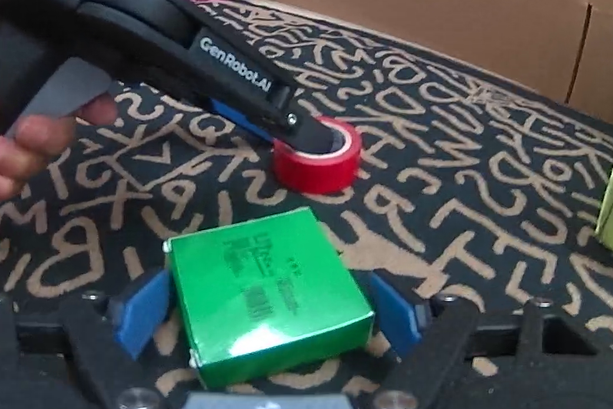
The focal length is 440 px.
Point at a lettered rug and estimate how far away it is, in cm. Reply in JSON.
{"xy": [471, 187], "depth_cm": 22.3}
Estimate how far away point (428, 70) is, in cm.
34.8
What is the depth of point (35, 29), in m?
0.14
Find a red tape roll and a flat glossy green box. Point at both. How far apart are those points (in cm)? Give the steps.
Red tape roll: at (318, 164), depth ≈ 21.1 cm
Flat glossy green box: at (268, 296), depth ≈ 13.0 cm
Gap in the image plane ≈ 4.8 cm
Depth gap = 21.1 - 13.0 = 8.1 cm
Total distance = √(gap in the image plane² + depth gap²) = √(4.8² + 8.1²) = 9.4 cm
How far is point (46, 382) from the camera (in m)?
0.05
